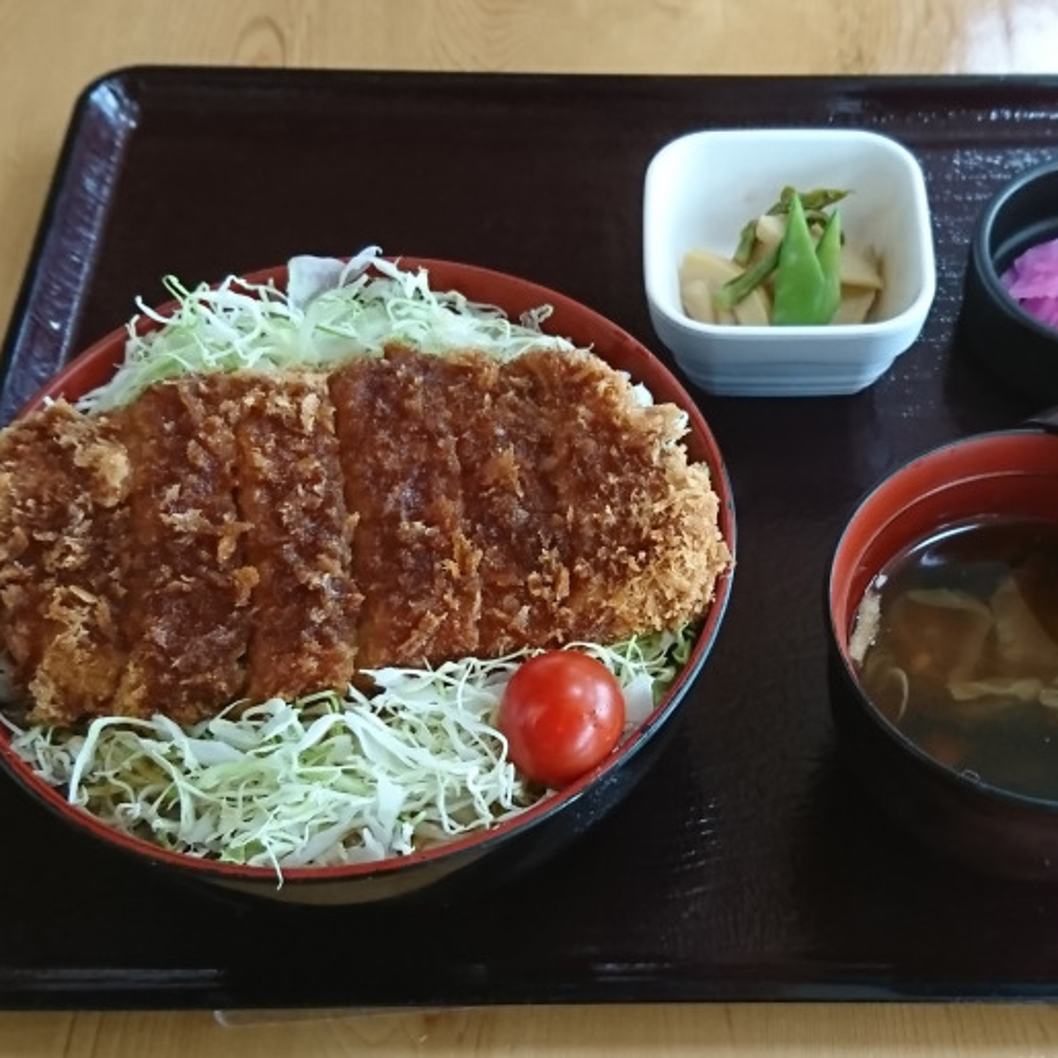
Input: I need the width of the fried cutlet slice @ 183,553. I need it in m.
Output: 0.025 m
Input: The fried cutlet slice @ 183,553, length end to end, in m?
Output: 0.080 m
Input: How far should the jaws open to grab the white square bowl @ 744,192, in m?
Output: 0.085 m
Input: Between the white square bowl @ 744,192 and the fried cutlet slice @ 183,553, which is further from where the shot was taken?
Output: the white square bowl
